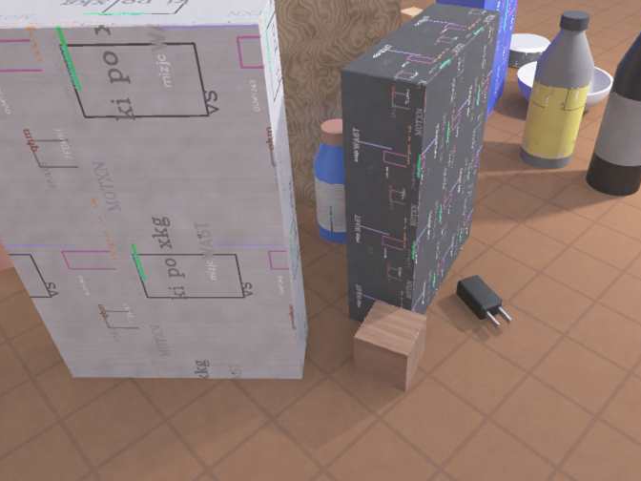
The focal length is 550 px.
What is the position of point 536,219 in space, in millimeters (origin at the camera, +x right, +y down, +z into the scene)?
(237, -24, 594)

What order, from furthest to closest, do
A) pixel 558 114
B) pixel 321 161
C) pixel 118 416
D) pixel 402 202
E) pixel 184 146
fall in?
pixel 558 114 → pixel 321 161 → pixel 118 416 → pixel 402 202 → pixel 184 146

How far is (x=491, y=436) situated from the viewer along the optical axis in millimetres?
394

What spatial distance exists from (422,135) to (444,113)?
1.56 inches

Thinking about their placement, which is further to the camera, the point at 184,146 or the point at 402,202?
the point at 402,202

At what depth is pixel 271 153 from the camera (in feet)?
1.045

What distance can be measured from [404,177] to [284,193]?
0.084 meters

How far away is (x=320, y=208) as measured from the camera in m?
0.565

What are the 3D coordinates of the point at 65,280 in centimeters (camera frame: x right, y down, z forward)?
(-17.6, 2.7, 39.3)

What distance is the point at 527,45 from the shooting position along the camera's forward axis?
0.915 meters

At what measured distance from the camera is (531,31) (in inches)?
42.15

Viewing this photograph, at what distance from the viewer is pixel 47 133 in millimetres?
321

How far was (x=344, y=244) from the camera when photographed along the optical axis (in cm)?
57.8

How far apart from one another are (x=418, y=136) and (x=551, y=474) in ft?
0.806

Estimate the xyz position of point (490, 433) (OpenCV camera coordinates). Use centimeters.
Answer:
(12.4, 14.0, 39.6)

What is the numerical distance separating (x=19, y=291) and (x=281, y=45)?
13.58 inches

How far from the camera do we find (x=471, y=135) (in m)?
0.465

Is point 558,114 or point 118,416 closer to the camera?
point 118,416

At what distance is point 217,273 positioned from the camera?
0.380m

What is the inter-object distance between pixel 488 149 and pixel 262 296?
0.449 meters

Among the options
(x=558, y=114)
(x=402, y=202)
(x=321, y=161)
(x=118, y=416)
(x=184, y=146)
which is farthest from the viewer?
(x=558, y=114)

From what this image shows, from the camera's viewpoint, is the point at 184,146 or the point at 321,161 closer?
the point at 184,146

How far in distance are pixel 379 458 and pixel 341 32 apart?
1.219 feet
